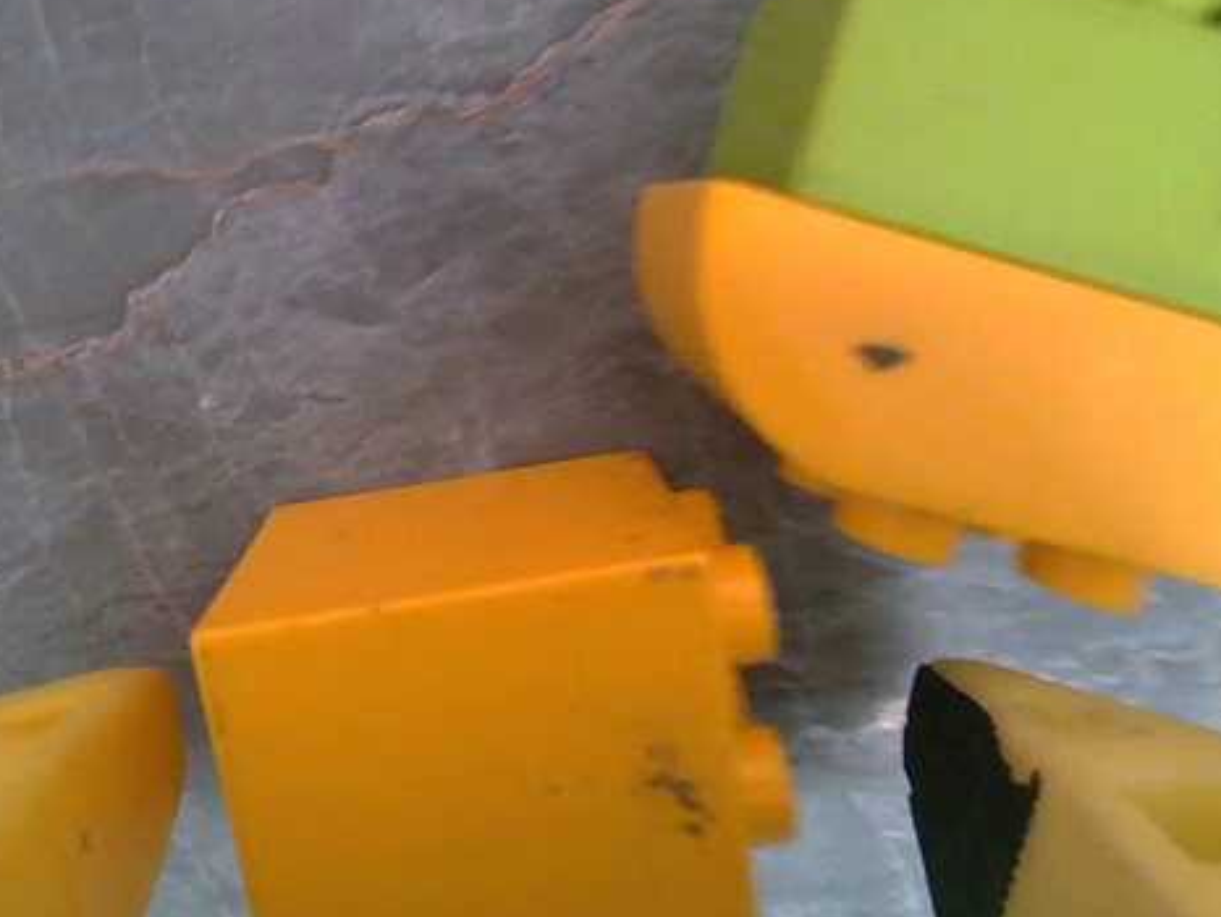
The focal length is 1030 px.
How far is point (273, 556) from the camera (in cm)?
8.9
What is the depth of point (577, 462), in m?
0.104
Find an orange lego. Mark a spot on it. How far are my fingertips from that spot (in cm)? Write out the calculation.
Where the fingertips would meet: at (527, 719), depth ≈ 9.4 cm
Orange lego: at (470, 687), depth ≈ 7.5 cm
Ahead = object depth - fingertip depth = 7.5 - 9.4 = -1.9 cm
Right of the fingertips ≈ -0.4 cm
Down from the fingertips ≈ -0.9 cm
Straight-line distance = √(ahead² + right² + down²) = √((-1.9)² + (-0.4)² + (-0.9)²) = 2.1 cm
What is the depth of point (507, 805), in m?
0.076
